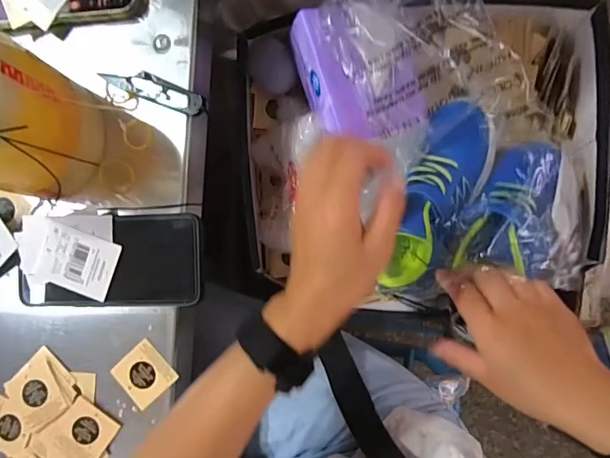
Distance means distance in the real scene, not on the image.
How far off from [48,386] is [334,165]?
0.31 m

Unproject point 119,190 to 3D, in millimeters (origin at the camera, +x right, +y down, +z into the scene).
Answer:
(-158, -32, 392)

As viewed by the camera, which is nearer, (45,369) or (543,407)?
(543,407)

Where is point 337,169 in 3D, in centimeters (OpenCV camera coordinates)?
(2.0, -3.7, 29.0)

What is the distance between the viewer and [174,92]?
0.39m

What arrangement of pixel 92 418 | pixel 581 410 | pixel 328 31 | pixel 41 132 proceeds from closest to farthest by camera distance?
pixel 581 410 < pixel 41 132 < pixel 92 418 < pixel 328 31

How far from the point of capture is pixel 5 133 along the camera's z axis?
0.30 metres

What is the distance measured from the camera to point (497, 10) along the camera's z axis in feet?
1.68

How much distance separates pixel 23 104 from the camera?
1.007ft

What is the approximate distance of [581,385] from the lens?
0.29 m

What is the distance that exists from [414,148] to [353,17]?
5.18 inches

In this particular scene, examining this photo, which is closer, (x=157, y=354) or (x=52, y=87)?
(x=52, y=87)

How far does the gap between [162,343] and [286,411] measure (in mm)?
141

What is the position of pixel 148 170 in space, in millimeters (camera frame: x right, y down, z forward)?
(-136, -49, 401)

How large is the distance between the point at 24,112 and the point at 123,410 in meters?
0.24

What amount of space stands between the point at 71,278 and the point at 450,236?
1.078 ft

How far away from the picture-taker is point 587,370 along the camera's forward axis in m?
0.29

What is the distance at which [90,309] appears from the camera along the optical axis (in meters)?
0.38

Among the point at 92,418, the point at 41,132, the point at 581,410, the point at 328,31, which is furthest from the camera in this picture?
the point at 328,31

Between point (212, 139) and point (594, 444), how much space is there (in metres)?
0.43

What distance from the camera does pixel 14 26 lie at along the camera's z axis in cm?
40.5

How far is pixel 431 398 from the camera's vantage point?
45.7 centimetres

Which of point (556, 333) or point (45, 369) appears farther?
point (45, 369)
